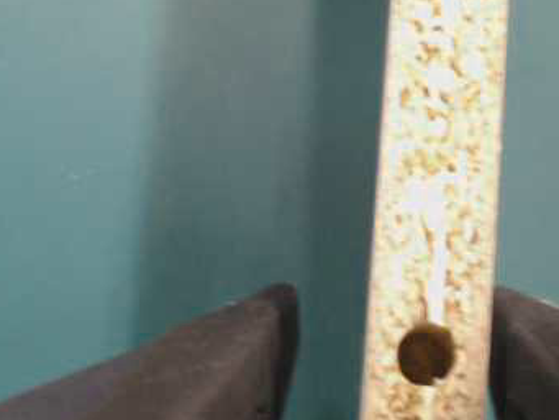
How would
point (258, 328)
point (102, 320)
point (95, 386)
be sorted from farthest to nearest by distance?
1. point (102, 320)
2. point (258, 328)
3. point (95, 386)

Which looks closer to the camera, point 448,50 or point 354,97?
point 448,50

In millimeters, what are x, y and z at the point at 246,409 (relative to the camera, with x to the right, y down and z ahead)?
(-4, 24, 127)

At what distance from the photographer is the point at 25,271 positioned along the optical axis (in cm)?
19.4

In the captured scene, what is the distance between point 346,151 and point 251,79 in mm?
23

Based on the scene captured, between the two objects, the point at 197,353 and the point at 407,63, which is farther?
the point at 407,63

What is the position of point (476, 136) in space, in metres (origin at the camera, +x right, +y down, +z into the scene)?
(0.027, -0.010, 0.144)

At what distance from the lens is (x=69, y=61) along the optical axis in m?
0.20

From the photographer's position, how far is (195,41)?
0.20m

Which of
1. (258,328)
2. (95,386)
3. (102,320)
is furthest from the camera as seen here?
(102,320)

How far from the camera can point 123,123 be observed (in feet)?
0.65

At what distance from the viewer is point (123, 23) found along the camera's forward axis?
201mm

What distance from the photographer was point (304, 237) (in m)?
0.19

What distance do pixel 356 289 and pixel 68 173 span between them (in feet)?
0.19

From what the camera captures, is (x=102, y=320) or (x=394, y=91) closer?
(x=394, y=91)

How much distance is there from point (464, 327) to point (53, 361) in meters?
0.09

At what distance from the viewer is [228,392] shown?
0.381ft

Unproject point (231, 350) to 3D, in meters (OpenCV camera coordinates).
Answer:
(-0.006, 0.017, 0.126)

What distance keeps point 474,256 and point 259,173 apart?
6.4cm

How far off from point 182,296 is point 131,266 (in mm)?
11

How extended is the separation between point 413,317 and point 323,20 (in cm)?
8.0

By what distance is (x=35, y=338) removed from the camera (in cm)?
19.2

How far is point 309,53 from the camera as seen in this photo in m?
0.20
